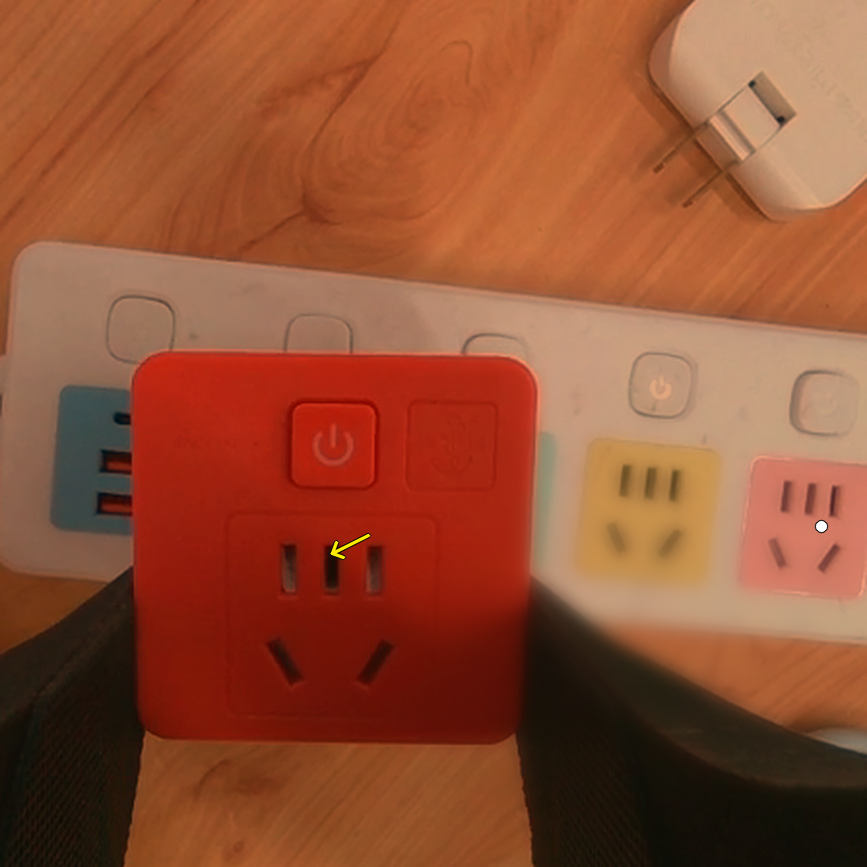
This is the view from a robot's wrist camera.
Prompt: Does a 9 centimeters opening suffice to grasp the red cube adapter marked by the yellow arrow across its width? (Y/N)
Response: Y.

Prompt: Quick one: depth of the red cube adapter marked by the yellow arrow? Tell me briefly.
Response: Roughly 12.1 centimeters.

